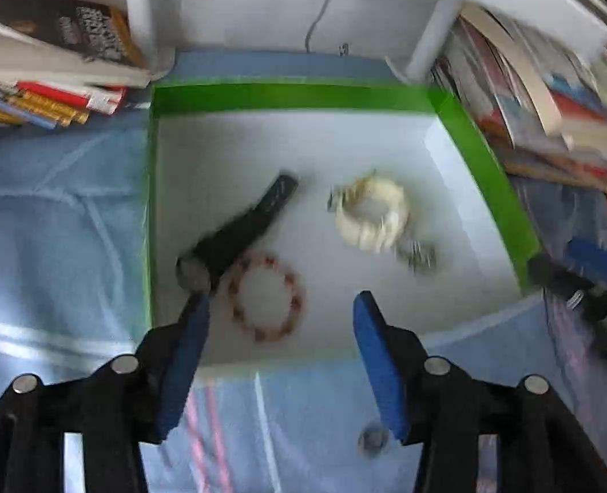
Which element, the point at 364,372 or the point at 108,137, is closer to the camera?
the point at 364,372

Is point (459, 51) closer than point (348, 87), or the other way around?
point (348, 87)

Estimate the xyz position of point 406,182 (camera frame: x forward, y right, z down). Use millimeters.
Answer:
(324, 99, -60)

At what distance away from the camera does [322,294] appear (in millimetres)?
256

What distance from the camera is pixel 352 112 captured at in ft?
0.98

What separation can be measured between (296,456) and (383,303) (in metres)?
0.13

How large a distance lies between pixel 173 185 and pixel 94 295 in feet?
0.33

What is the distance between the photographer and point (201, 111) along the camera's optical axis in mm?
256

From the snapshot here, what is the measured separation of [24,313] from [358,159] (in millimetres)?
312

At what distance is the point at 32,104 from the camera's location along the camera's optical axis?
22.9 cm

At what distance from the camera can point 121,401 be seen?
6.2 cm

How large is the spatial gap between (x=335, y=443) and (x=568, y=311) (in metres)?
0.29

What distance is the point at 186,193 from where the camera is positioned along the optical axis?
0.26 meters

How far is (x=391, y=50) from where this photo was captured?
0.44 metres

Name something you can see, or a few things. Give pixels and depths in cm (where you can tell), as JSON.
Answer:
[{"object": "green-edged white tray", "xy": [468, 131], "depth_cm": 29.0}, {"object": "small ring", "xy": [373, 437]}, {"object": "red bead bracelet", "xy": [268, 300]}, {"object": "cream bracelet", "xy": [373, 211]}, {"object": "black watch", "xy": [245, 229], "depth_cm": 24.0}]

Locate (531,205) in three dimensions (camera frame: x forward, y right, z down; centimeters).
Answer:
(34.5, 26.5, -4.0)

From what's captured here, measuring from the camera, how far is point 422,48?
379mm

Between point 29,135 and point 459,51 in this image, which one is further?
point 459,51
